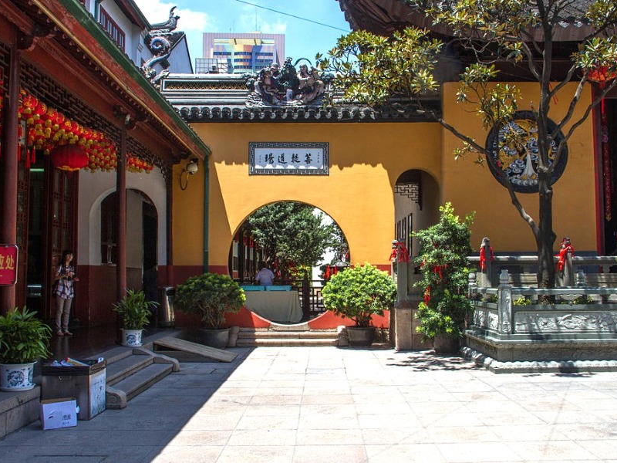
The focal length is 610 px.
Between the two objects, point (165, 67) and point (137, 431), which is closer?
point (137, 431)

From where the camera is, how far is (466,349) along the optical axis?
29.1 ft

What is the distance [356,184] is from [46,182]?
5134mm

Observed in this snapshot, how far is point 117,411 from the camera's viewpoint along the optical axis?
5.56m

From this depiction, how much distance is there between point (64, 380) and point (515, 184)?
7.91 meters

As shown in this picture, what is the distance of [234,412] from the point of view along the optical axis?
5582 millimetres

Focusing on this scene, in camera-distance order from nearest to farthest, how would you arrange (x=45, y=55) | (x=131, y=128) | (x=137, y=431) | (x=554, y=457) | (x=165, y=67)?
(x=554, y=457)
(x=137, y=431)
(x=45, y=55)
(x=131, y=128)
(x=165, y=67)

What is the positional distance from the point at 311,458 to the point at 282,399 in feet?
6.79

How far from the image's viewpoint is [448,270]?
9177 millimetres

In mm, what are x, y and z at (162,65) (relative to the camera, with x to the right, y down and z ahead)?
(-3285, -3737, 13744)

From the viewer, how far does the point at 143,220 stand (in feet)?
47.3

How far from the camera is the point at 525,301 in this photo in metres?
7.79

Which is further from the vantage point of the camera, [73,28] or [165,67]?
[165,67]

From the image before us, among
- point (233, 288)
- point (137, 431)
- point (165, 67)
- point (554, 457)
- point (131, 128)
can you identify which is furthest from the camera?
point (165, 67)

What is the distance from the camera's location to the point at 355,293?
987 cm

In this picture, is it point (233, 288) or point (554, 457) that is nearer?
point (554, 457)

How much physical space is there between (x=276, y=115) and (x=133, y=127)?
133 inches

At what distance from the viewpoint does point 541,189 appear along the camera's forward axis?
8168 mm

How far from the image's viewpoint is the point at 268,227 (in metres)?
20.1

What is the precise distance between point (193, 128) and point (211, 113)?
19.4 inches

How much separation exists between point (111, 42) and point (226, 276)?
503 cm

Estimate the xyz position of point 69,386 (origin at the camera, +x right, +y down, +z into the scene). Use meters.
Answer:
(-2.02, 1.31, 5.17)

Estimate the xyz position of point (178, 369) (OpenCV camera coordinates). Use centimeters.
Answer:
(-168, 178, 788)
